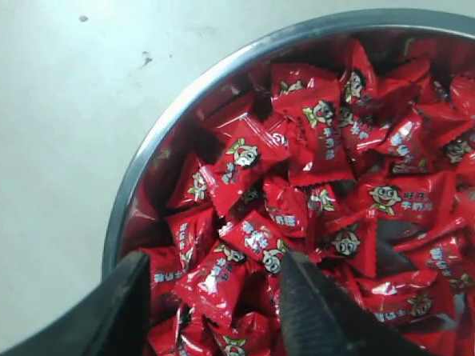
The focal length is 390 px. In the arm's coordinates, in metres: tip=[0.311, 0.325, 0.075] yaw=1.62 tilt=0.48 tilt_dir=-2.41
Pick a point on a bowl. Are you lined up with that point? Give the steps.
Bowl: at (387, 32)
Spot straight below the gripper: (256, 247)
Offset right in the image ~ 0.053 m
Offset up in the image ~ 0.093 m
Image right, in the arm's axes = (cos(yaw), sin(yaw)) = (cos(1.62), sin(1.62)) = (-0.049, 0.999)
Image up, in the arm's axes = (-sin(yaw), cos(yaw)) = (-0.999, -0.049)
Move = offset right * image right + offset up * image up = 0.053 * (-0.049, 0.999) + 0.093 * (-0.999, -0.049) = (-0.096, 0.048) m
New position = tip + move = (0.311, 0.325) + (-0.096, 0.048) = (0.215, 0.373) m
Distance to move = sqrt((-0.096)**2 + 0.048**2) = 0.107 m
Lined up (within 0.02 m)? 0.107 >= 0.02, so no
